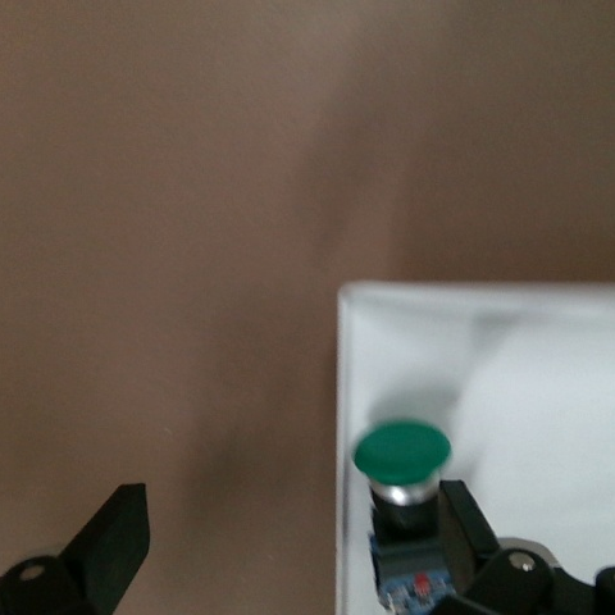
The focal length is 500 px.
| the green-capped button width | 0.041 m. |
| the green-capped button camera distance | 0.215 m. |
